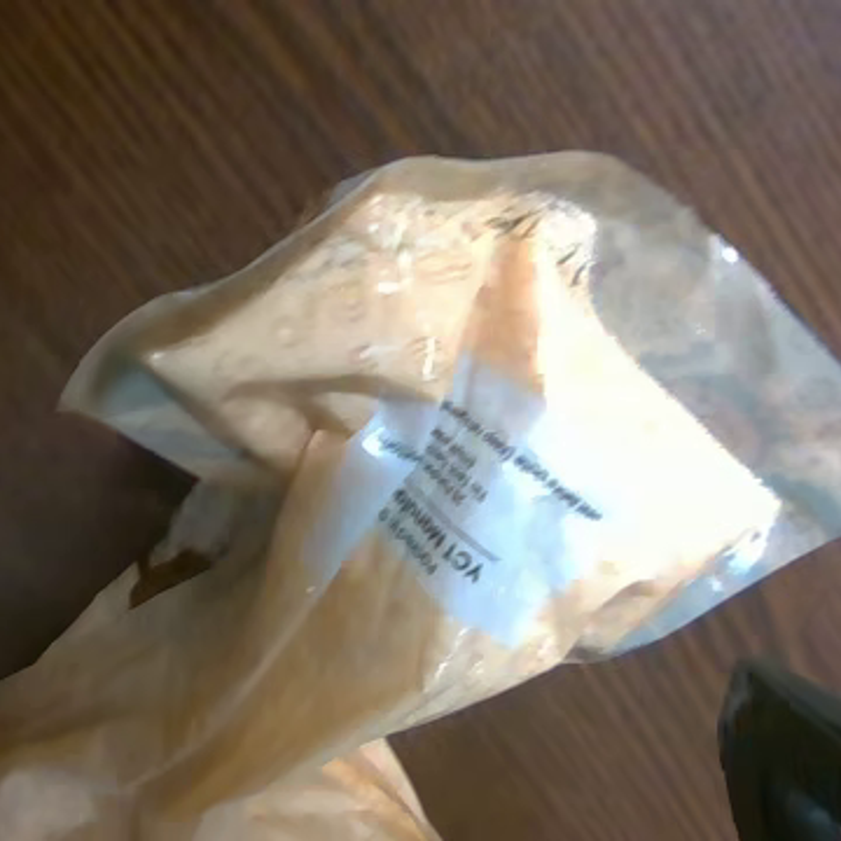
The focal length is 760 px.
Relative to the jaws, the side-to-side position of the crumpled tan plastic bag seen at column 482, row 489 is 2.1 cm right.
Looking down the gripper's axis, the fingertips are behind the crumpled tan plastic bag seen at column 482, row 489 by 2.4 cm.
